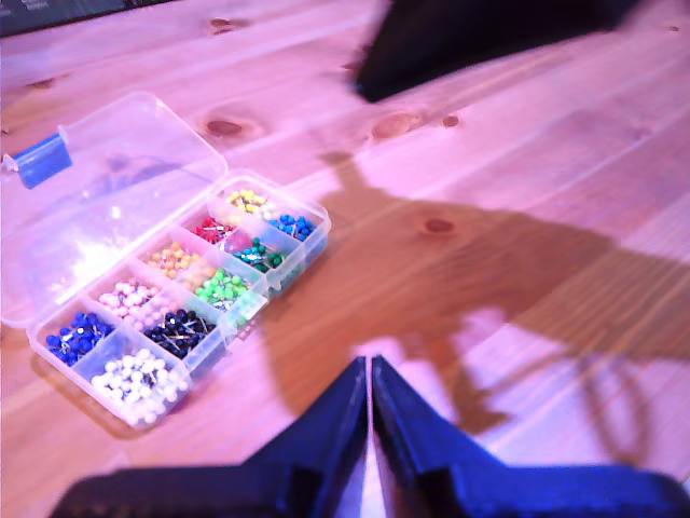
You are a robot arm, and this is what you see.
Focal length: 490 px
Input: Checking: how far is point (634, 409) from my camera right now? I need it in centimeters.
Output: around 19.9 cm
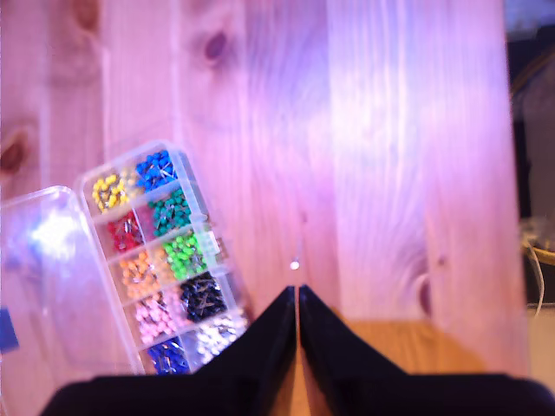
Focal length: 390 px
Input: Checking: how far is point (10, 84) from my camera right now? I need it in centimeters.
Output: around 25.6 cm
